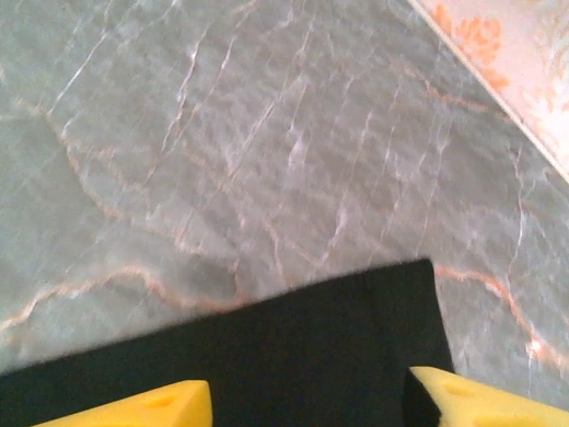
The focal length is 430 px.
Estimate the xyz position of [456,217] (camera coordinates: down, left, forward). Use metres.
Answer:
(0.001, -0.058, 0.143)

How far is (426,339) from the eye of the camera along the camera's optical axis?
5.24 inches

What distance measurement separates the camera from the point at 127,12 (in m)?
0.136

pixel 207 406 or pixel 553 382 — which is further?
pixel 553 382

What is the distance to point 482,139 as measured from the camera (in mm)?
150

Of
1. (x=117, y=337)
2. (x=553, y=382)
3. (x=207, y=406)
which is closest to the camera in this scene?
(x=207, y=406)

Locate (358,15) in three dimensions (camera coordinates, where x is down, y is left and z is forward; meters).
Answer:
(-0.068, -0.026, 0.150)

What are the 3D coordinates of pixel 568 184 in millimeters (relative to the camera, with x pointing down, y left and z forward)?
(-11, -104, 153)

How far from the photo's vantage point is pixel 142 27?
0.446 ft

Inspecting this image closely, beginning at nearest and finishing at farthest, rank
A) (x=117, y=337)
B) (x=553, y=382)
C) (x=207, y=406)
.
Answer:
(x=207, y=406) < (x=117, y=337) < (x=553, y=382)

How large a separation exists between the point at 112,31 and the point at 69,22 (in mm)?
12

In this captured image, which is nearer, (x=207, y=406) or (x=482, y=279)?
(x=207, y=406)

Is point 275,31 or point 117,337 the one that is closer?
point 117,337

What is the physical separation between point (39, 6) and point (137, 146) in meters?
0.051

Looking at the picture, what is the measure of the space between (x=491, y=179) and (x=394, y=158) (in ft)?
0.121

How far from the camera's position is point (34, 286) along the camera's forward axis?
0.384 ft

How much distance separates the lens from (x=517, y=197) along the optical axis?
149 millimetres

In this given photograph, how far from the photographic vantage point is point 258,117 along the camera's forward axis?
0.450 ft

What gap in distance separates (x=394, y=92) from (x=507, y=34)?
0.152 ft

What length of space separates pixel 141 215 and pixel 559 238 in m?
0.142

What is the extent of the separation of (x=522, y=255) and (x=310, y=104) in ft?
0.293

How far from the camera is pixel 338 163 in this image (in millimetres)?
139

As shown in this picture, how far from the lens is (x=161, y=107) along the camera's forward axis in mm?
132
